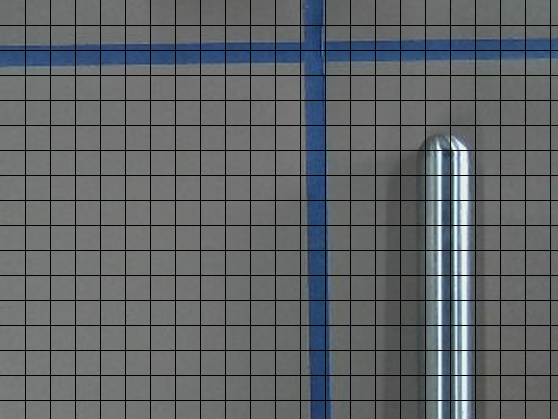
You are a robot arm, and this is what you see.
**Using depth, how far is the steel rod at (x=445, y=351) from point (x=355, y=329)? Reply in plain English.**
roughly 4.3 centimeters

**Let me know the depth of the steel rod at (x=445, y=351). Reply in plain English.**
It's 34.4 centimeters away.

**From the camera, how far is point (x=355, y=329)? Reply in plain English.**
Around 35.7 centimeters.

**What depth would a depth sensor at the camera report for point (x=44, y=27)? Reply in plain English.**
Somewhere near 34.2 centimeters.

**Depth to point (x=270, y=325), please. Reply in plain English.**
35.4 centimeters or so.

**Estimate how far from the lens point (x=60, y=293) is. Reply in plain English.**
Around 34.6 centimeters.

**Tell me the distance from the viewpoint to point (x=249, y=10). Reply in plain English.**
I'd say 34.9 centimeters.

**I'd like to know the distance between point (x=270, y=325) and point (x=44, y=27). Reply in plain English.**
That's roughly 17.7 centimeters.

